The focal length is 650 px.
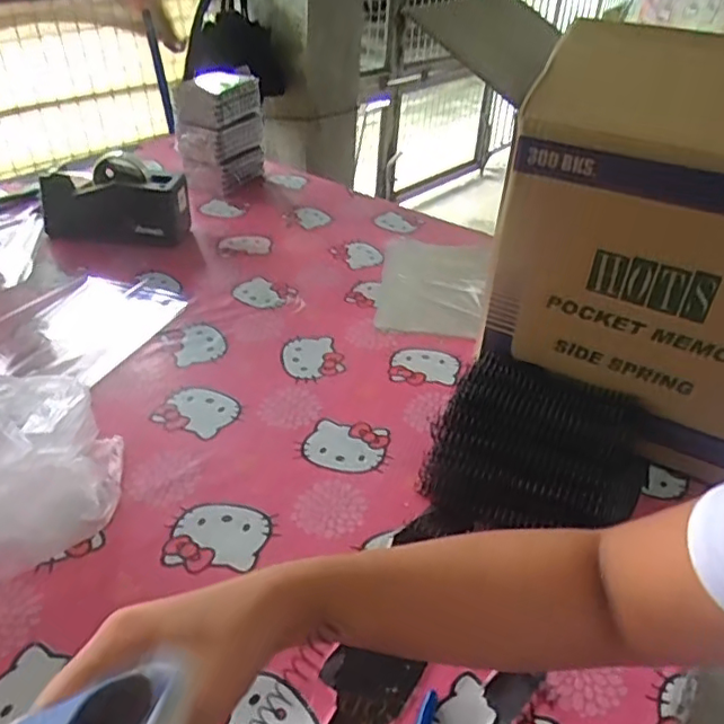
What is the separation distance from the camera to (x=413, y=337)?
0.802 m

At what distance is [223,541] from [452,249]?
626 mm

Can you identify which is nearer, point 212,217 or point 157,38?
point 212,217

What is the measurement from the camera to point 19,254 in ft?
3.220

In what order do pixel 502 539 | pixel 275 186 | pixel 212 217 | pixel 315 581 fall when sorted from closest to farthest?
pixel 315 581, pixel 502 539, pixel 212 217, pixel 275 186

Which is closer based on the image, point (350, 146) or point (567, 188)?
point (567, 188)

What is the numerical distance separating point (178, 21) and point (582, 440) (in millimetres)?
2020

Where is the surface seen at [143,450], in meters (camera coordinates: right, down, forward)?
(-0.208, 0.085, 0.617)

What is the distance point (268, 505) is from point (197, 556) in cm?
7.7

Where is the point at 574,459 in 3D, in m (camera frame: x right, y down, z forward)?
(0.182, 0.084, 0.555)

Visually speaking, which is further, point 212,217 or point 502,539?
point 212,217

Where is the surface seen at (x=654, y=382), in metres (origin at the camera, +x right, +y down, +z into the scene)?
(0.268, 0.019, 0.592)

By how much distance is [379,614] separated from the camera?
335 mm

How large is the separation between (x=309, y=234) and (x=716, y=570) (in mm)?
860

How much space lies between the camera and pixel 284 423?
2.194ft

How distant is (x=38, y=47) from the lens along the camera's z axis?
5.639ft

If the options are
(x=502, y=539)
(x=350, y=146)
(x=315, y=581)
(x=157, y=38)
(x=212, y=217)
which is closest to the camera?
(x=315, y=581)

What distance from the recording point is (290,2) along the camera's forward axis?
2.040m

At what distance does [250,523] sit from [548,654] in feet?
0.933

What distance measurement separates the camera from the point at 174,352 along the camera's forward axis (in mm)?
758

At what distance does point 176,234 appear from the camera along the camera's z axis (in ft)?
3.175

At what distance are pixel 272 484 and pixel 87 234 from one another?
595mm

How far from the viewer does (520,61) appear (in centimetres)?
62.9
